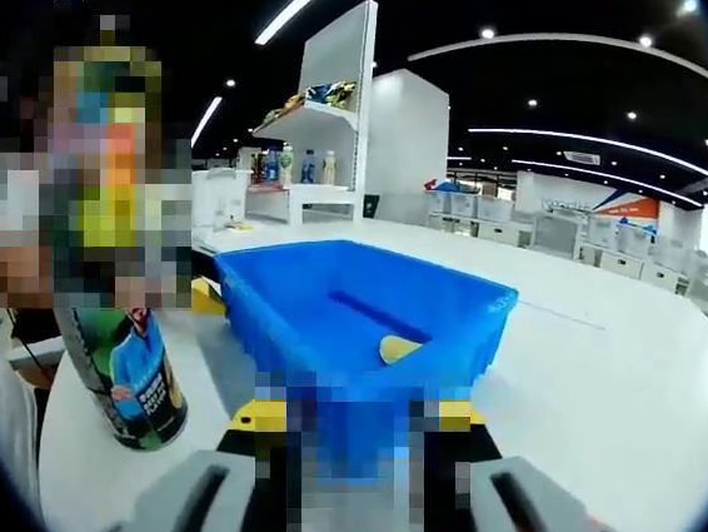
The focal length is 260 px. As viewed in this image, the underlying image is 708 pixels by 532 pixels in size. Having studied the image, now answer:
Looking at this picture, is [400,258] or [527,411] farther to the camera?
[400,258]

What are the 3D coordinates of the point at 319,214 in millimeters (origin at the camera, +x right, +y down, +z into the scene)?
(-199, -296, 1498)

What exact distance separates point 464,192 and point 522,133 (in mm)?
3002

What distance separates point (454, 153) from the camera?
16.854 ft

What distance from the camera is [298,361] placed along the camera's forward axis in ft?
0.32

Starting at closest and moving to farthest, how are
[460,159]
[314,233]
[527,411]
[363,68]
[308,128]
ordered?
[527,411], [314,233], [363,68], [308,128], [460,159]

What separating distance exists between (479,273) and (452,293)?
1.053 feet

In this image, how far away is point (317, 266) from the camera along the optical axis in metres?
0.31

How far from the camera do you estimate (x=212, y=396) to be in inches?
5.99

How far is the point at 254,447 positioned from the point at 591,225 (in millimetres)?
2389

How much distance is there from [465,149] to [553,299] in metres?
5.73

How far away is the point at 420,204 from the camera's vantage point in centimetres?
212.6

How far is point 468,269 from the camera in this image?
503mm

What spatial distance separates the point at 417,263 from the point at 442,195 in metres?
2.53

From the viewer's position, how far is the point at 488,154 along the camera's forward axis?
16.393 ft

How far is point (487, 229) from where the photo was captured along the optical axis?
215.3 centimetres

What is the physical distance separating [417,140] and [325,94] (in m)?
2.06

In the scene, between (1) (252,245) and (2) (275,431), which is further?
(1) (252,245)

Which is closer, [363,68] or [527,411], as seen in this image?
[527,411]

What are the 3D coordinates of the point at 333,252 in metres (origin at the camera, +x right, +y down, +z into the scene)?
(-0.025, -0.017, 0.318)

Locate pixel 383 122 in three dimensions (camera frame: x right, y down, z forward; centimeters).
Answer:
(31.9, -164.4, 268.5)

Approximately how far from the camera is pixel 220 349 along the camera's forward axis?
21.0 cm

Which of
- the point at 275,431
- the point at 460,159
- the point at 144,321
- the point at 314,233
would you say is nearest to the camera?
the point at 275,431
